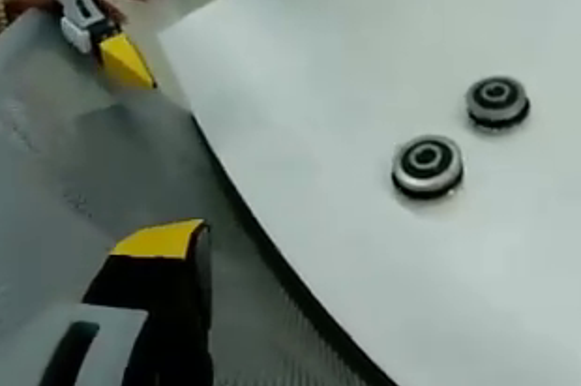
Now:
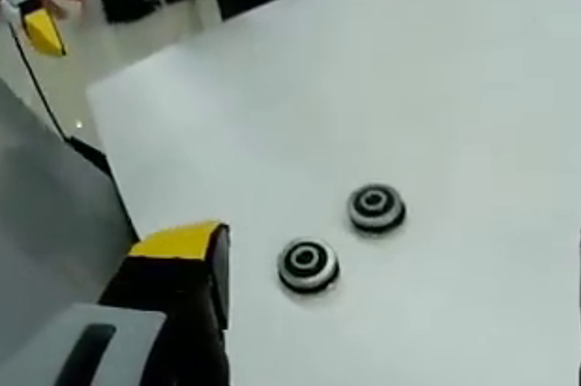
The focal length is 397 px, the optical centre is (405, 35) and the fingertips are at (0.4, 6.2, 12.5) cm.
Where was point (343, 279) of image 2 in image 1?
[466, 181]
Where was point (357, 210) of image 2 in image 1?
[478, 103]
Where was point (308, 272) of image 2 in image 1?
[429, 173]
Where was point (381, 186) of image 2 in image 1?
[502, 79]
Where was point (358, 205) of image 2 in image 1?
[479, 97]
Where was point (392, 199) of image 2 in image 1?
[515, 91]
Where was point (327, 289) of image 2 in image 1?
[447, 194]
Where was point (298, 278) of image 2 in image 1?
[418, 180]
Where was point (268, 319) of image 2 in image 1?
[381, 233]
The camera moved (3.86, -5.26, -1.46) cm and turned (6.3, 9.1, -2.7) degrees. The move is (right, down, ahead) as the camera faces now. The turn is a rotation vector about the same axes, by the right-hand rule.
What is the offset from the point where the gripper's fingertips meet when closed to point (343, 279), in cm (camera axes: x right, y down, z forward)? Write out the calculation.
Match in image 1: (466, 181)
Lens distortion: too large to triangulate
Estimated depth ~ 23.3 cm
Right of the camera ~ -4.3 cm
Down from the camera ~ 16.7 cm
Offset = (right, down, depth) - fingertips = (-4.3, 16.7, 23.3) - (0.4, 6.2, 12.5) = (-4.7, 10.5, 10.8) cm
Between the fingers? no
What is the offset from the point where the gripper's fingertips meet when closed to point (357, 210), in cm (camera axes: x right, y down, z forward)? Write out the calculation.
Match in image 1: (478, 103)
Lens distortion: too large to triangulate
Estimated depth ~ 27.0 cm
Right of the camera ~ -3.6 cm
Down from the camera ~ 12.9 cm
Offset = (right, down, depth) - fingertips = (-3.6, 12.9, 27.0) - (0.4, 6.2, 12.5) = (-4.0, 6.7, 14.5) cm
Between the fingers? no
